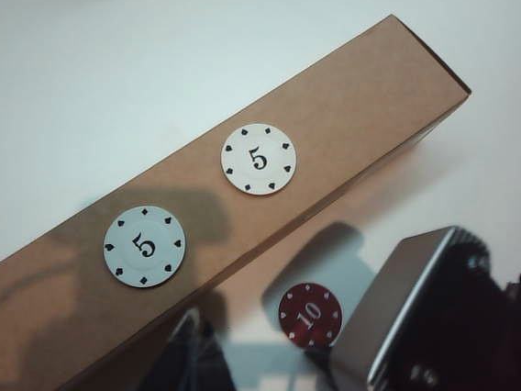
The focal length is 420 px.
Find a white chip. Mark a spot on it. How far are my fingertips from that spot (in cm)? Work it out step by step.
Where the fingertips would meet: at (194, 338), depth ≈ 9.5 cm
White chip: at (145, 243), depth ≈ 19.9 cm
Ahead = object depth − fingertip depth = 19.9 − 9.5 = 10.4 cm
Right of the fingertips ≈ -3.4 cm
Down from the fingertips ≈ -0.4 cm
Distance = √(ahead² + right² + down²) = √(10.4² + (-3.4)² + (-0.4)²) = 10.9 cm
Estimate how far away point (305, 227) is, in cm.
27.3
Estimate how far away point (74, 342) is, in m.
0.19
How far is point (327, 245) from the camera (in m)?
0.27
